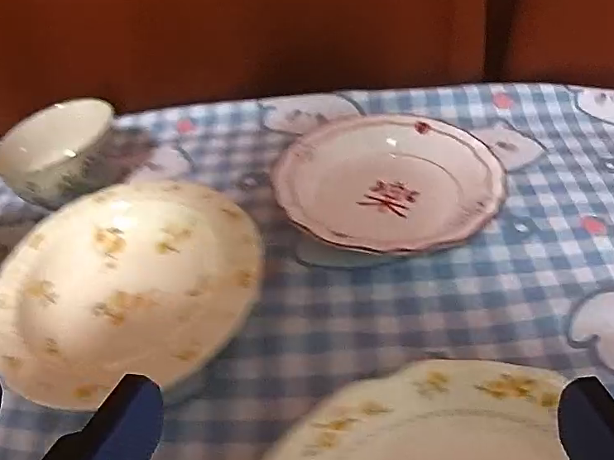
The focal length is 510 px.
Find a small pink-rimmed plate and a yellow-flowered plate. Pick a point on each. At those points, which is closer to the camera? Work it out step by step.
Small pink-rimmed plate: at (387, 185), depth ≈ 40.9 cm
Yellow-flowered plate: at (139, 279), depth ≈ 34.0 cm
Depths: 34.0 < 40.9
Closer: yellow-flowered plate
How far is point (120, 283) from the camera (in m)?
0.337
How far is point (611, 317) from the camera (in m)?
0.312
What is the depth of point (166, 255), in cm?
35.3
